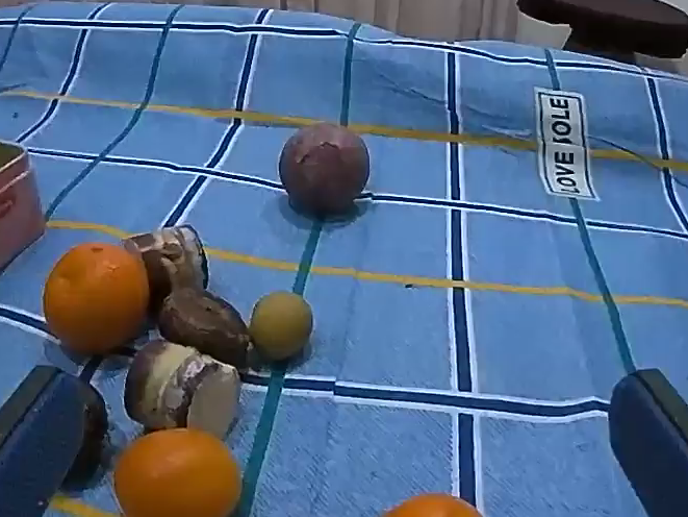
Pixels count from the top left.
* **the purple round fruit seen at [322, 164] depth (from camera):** 0.343 meters
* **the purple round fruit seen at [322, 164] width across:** 0.049 meters
